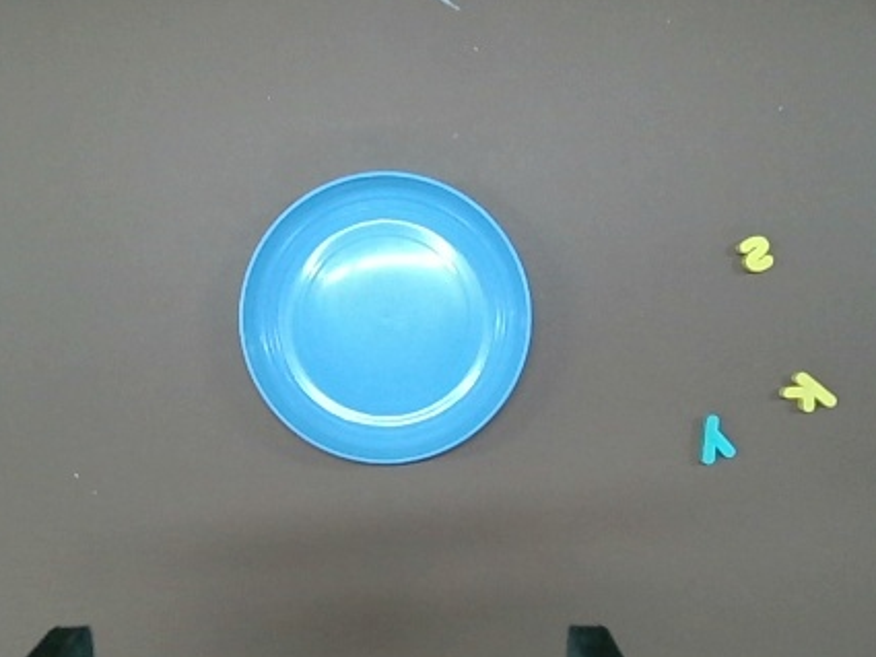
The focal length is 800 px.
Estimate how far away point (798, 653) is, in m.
0.557
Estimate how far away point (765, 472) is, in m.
0.557
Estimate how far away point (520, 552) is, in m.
0.564
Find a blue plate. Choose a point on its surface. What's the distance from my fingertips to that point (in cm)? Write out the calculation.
Where the fingertips would meet: at (333, 644), depth: about 16.4 cm
Blue plate: at (384, 297), depth: about 55.6 cm
Ahead = object depth - fingertip depth = 55.6 - 16.4 = 39.2 cm
Right of the fingertips: about 1.1 cm
Down from the fingertips: about -9.4 cm
Total distance = sqrt(ahead^2 + right^2 + down^2) = sqrt(39.2^2 + 1.1^2 + (-9.4)^2) = 40.3 cm
